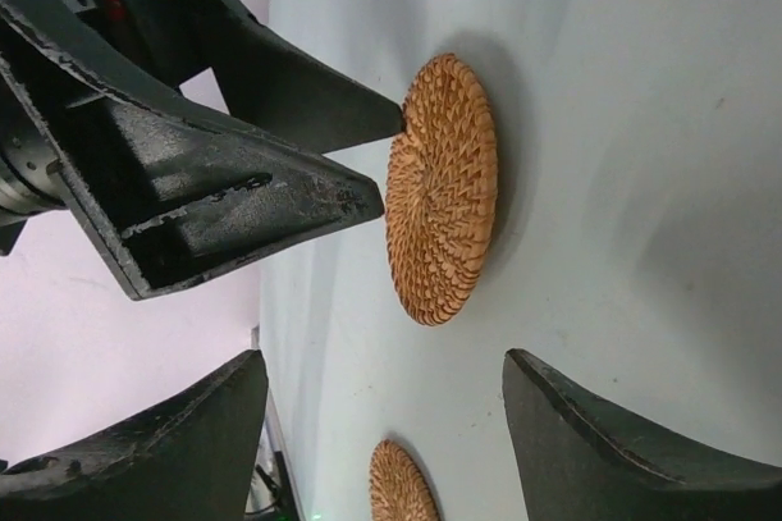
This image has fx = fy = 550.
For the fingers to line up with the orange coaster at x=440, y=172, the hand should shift 0.8 in to the right.
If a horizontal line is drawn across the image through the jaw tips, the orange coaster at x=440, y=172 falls above it.
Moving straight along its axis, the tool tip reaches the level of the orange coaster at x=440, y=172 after 3.5 in.
